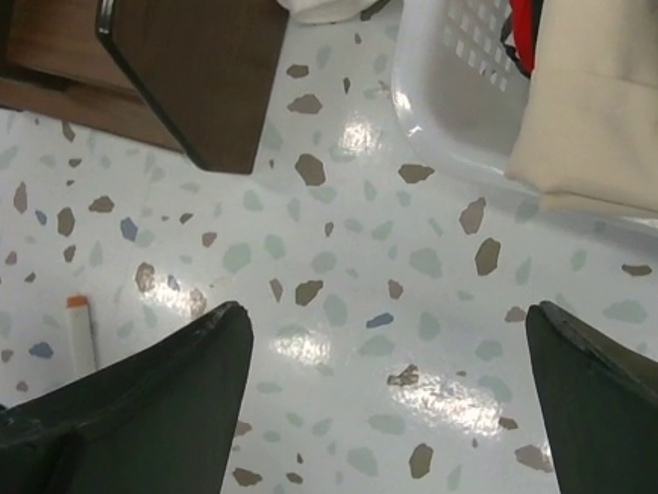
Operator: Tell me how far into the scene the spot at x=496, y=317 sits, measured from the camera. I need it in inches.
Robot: Its depth is about 12.3 in.
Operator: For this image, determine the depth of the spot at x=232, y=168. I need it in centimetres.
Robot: 34.3 cm or so.
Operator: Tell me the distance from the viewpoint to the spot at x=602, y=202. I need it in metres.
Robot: 0.181 m or so.
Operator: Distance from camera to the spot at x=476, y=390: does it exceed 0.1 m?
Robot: yep
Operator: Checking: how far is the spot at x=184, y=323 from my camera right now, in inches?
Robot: Looks like 15.0 in.
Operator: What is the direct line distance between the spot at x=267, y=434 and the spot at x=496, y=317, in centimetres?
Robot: Straight line: 15.4 cm.
